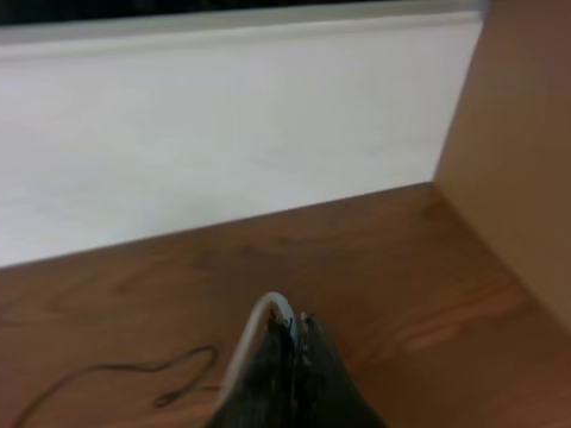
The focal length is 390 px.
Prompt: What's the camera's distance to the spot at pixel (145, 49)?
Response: 20.1 inches.

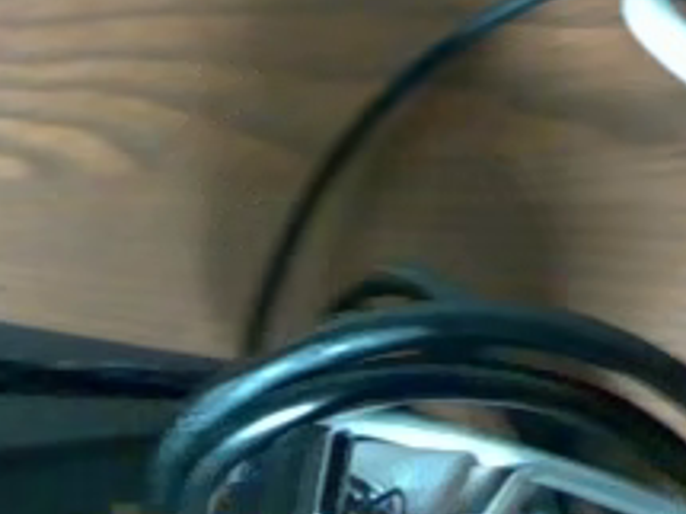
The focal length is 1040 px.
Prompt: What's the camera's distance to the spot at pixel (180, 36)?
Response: 11.9 inches.

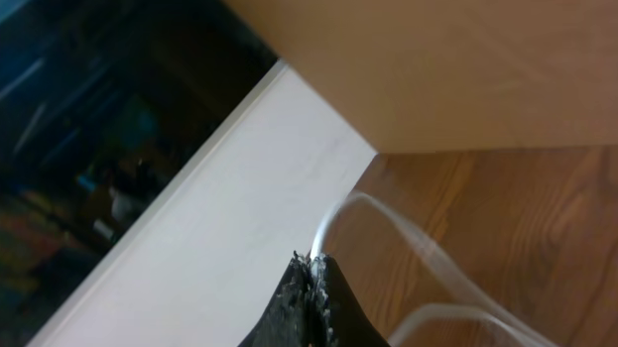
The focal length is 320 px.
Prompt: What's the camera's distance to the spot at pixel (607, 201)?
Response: 16.9 inches.

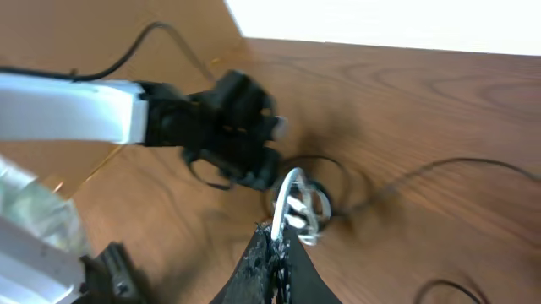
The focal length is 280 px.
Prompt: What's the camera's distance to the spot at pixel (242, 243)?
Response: 18.8 inches.

